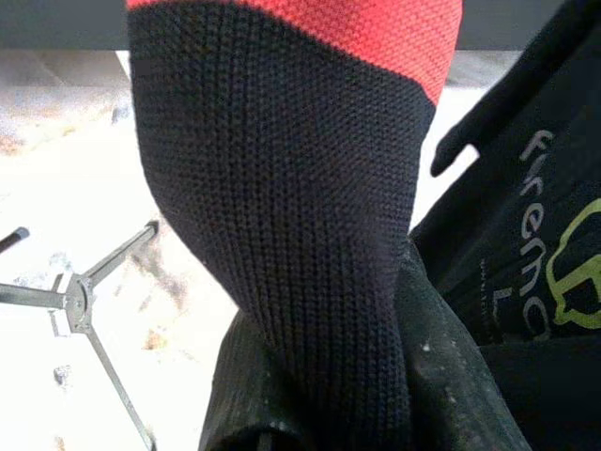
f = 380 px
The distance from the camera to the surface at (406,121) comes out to 2.4in.
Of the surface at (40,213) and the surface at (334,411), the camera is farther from the surface at (40,213).
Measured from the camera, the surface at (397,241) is 2.4in away.
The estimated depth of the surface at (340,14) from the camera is 2.3in.
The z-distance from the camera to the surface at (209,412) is 2.4in.
